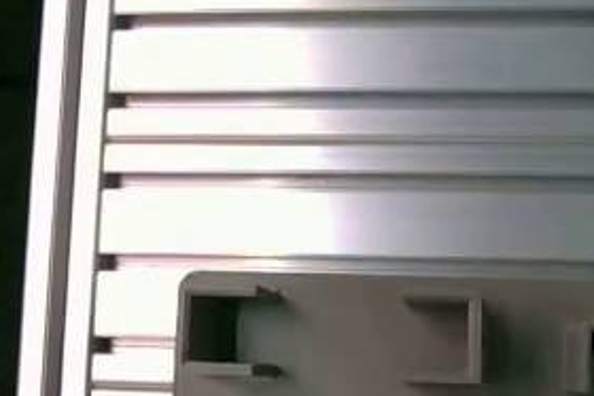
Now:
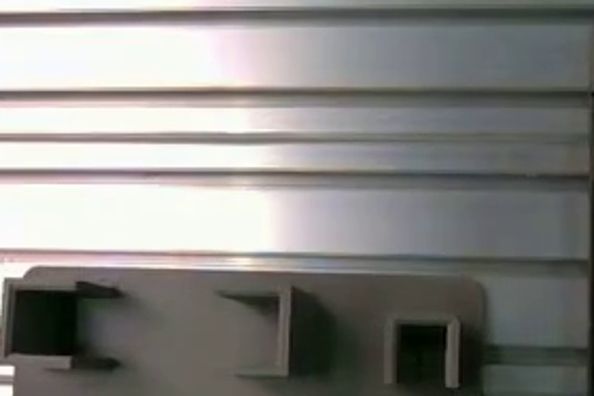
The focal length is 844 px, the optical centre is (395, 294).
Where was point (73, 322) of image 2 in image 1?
[234, 329]
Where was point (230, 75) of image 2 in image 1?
[384, 76]
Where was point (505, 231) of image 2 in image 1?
out of view
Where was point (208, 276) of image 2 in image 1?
[373, 281]
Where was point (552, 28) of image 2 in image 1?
out of view
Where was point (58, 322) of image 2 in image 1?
[221, 329]
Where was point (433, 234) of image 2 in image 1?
out of view
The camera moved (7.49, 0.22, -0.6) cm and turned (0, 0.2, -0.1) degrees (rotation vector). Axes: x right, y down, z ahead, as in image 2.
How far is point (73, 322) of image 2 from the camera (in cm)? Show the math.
In image 1: (234, 329)
Lens distortion: small
With the camera's turn undone = (234, 329) rotated by (0, -0.2, 0.1) degrees = (231, 329)
Shift in x = 231 - 73 = 158 px
Pixels from centre = 231 - 395 = -164 px
Depth = (focal length * move right - pixels from centre * move ahead) / shift = (844 * 7.49 - (-164) * (-0.6)) / 158 = (6321.56 - 98.4) / 158 = 6223.16 / 158 = 39.4 cm
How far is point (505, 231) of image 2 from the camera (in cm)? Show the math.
In image 1: out of view, so can't triangulate
Depth by eye: about 37.9 cm
